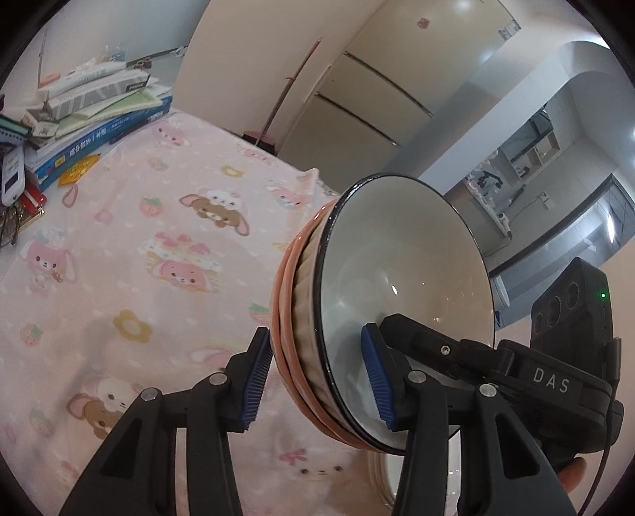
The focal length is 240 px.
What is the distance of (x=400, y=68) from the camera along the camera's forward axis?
2.466 ft

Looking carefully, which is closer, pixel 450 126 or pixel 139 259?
pixel 139 259

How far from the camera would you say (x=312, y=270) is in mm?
79

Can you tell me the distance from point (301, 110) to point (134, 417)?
1.283m

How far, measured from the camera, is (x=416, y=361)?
0.366 ft

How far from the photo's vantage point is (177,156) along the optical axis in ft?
0.930

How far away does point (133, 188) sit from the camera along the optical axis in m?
0.221

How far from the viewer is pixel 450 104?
45.80 inches

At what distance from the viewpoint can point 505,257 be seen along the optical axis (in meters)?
1.701

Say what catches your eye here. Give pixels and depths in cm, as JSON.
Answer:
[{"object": "fridge", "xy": [381, 91], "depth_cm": 86.0}, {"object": "white bowl", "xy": [397, 290], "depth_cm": 13.5}]

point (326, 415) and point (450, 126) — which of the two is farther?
point (450, 126)

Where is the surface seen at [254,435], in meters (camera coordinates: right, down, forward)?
(-0.055, 0.147, 0.173)

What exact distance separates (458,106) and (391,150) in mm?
663

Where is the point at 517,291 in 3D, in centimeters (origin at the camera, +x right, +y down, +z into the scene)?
(285.6, 33.2, 259.9)

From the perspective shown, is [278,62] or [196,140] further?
[278,62]

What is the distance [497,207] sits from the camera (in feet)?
5.761

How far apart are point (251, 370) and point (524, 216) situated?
2.460 m

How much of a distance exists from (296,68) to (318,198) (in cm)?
115.5
